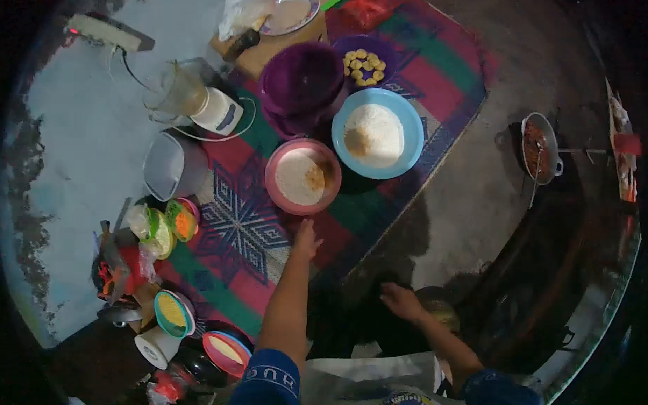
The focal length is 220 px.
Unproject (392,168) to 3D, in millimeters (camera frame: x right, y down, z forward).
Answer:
(225, -110, 679)

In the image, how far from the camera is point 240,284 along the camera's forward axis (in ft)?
2.716

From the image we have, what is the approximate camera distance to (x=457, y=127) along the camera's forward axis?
68.3 cm

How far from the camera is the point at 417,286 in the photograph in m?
0.797

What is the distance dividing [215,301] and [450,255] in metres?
1.075

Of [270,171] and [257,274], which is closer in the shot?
[270,171]

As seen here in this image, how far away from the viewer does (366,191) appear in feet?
2.376

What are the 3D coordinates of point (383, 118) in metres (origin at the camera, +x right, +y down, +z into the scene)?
(0.199, -0.284, 0.667)

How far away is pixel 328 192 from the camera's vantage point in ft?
2.335

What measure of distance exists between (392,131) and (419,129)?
9.4cm

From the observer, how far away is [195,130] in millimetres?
698

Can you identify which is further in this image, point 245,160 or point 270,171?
point 245,160

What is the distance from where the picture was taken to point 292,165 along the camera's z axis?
70.2 centimetres

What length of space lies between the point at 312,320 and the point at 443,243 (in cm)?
62.2

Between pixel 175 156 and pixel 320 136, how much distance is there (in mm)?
524

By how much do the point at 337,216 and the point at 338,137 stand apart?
269mm

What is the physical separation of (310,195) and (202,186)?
0.469m

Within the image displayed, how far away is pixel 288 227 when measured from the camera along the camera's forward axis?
802 millimetres

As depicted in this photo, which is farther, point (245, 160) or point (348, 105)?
point (245, 160)

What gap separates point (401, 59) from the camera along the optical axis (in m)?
0.683

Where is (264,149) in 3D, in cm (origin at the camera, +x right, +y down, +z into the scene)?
(-22.7, -20.2, 78.2)
